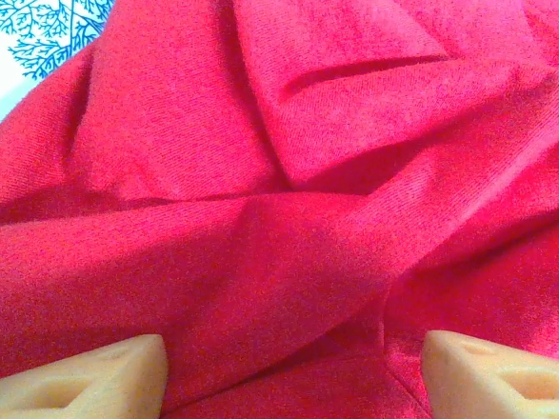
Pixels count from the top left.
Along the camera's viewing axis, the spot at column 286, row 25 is 10.8cm out.
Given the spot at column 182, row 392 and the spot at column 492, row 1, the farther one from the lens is the spot at column 492, row 1.
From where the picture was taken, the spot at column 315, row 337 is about 9.8cm away.
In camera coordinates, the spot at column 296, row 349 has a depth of 9.8cm.
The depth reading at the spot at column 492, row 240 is 11.5cm.
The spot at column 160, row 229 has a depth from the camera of 9.7cm.
